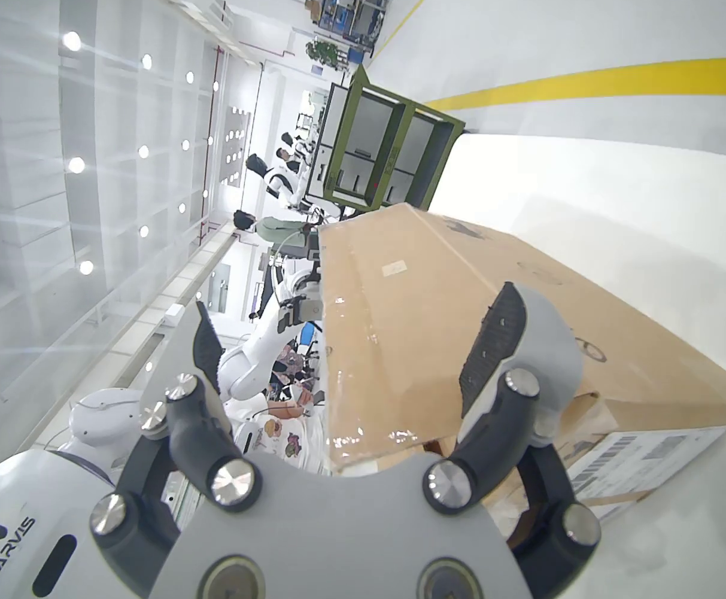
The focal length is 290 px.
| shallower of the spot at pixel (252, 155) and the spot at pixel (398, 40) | the spot at pixel (252, 155) |
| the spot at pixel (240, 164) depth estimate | 6.33 metres |
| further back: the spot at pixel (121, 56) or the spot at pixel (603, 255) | the spot at pixel (121, 56) |
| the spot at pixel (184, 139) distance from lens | 5.48 metres |
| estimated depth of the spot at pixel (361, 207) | 1.81 metres |
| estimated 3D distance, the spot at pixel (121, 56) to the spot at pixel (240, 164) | 2.82 metres |
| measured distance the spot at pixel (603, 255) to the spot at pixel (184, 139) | 7.29 metres |
